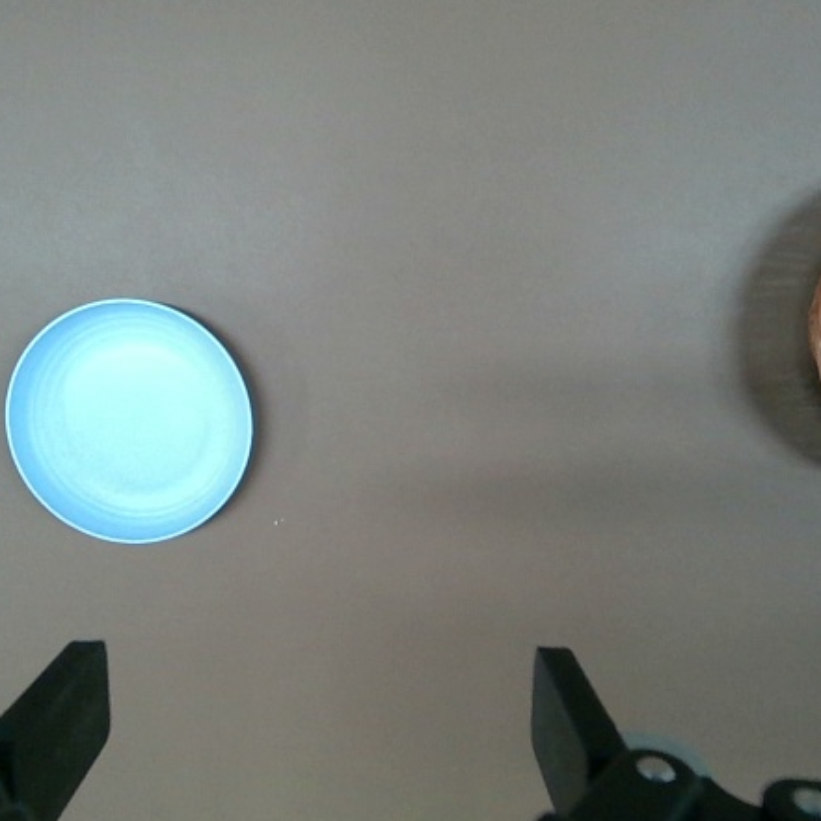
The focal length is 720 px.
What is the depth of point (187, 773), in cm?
65.2
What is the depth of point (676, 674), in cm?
63.8
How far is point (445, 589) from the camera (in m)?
0.63
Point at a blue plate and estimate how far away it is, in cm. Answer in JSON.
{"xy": [127, 403], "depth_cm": 59.8}
